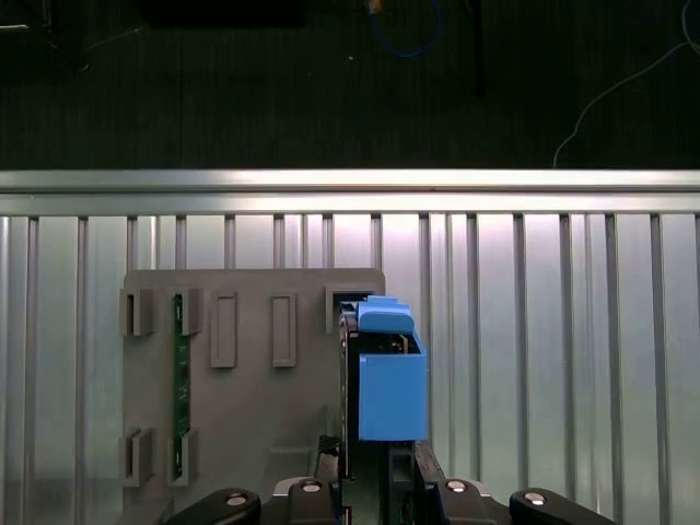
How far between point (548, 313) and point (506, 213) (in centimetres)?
9.0

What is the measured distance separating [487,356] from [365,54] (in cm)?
105.5

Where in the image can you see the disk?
(387, 389)

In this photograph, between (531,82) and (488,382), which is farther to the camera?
(531,82)

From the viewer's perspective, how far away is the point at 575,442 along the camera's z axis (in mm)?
356

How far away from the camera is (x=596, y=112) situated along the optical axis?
119.8 cm

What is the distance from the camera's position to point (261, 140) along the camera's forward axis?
116.1cm

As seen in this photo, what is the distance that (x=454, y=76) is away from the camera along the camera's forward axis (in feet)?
3.89

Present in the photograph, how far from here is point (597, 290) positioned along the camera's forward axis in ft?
1.18

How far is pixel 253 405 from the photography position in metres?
0.34

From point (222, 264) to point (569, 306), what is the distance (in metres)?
0.29

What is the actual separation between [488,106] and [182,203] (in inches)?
41.72

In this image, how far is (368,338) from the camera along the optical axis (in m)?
0.13

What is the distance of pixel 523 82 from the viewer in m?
1.19

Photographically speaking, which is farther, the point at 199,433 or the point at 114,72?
the point at 114,72

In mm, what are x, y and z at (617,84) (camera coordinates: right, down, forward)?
(751, -516, 1204)

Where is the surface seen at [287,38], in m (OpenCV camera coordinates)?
(-0.173, -0.624, 1.170)

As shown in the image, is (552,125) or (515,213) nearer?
(515,213)
